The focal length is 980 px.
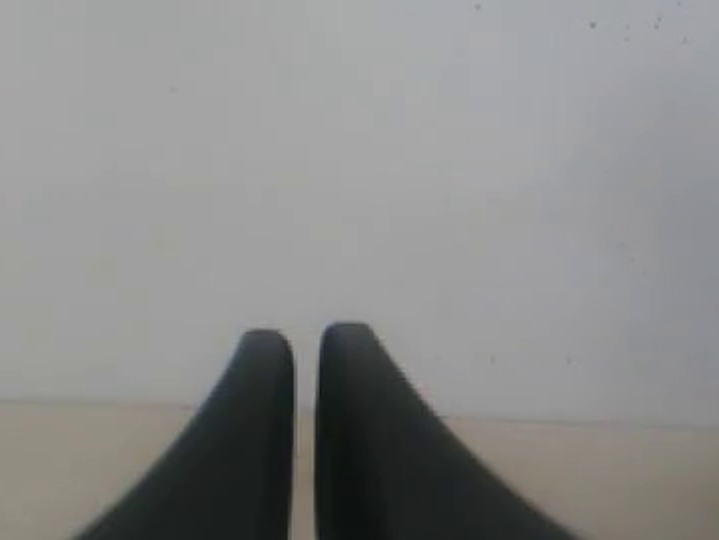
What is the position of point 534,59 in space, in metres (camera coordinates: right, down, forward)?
(0.118, -0.142, 0.659)

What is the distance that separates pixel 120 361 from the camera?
2.431ft

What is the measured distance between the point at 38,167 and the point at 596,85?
0.392m

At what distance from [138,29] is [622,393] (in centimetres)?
43.3

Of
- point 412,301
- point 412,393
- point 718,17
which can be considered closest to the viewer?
point 412,393

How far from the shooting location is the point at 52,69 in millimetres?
665

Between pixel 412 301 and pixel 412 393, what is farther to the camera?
pixel 412 301

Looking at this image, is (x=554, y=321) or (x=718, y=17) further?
(x=554, y=321)

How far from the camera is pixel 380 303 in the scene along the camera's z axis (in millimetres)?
721

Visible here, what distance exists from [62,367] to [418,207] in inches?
11.60

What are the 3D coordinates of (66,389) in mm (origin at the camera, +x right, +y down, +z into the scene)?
(-223, 90, 750)

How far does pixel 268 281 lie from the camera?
717 millimetres

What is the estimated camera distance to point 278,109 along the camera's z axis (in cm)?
67.3

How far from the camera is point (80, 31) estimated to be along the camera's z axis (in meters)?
0.655

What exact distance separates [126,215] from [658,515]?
0.401 m

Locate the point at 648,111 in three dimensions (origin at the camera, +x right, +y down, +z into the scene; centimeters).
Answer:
(19.4, -10.8, 67.1)

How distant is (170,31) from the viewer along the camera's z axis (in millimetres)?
655

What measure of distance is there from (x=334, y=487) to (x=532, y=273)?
0.624 meters

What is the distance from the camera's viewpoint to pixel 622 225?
0.698 metres

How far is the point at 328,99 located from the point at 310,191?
0.067 meters

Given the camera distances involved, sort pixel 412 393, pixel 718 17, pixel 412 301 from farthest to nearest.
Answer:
1. pixel 412 301
2. pixel 718 17
3. pixel 412 393

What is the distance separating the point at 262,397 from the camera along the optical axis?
3.82 inches

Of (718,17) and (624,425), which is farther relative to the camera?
(624,425)
